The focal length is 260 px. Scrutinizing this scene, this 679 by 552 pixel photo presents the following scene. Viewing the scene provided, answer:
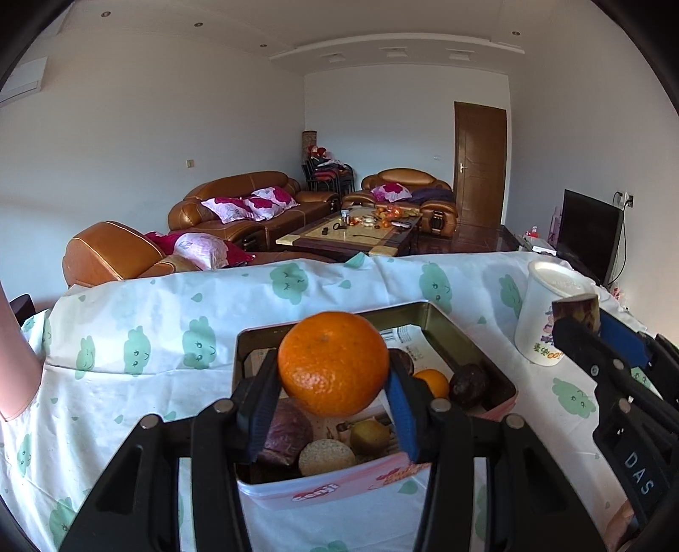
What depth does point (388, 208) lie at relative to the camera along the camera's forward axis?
2.31m

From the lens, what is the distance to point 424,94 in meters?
3.09

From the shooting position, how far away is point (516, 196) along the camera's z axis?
3.01 m

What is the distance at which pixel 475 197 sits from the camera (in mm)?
3582

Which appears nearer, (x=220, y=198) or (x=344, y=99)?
(x=220, y=198)

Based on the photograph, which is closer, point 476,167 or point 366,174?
point 476,167

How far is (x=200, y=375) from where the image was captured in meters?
0.23

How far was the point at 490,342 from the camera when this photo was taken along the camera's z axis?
26.1 cm

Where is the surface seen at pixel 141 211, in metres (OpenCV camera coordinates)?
(-1.792, -0.748, 1.880)

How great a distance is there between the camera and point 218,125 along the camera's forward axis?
2434 millimetres

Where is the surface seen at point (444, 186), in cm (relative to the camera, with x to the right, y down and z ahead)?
(165.7, -153.4, 336.0)

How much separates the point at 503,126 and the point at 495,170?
80.5 centimetres

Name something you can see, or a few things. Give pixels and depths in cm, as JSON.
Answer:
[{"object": "pink rectangular fruit tin", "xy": [322, 488], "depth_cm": 11.5}, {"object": "round orange mandarin", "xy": [332, 363], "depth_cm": 9.2}]

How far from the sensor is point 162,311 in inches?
10.40

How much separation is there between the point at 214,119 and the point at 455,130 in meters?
3.50

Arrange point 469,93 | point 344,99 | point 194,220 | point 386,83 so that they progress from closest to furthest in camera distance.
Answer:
point 194,220
point 469,93
point 386,83
point 344,99

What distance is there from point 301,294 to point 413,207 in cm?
311.3

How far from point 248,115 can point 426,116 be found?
270.5 cm
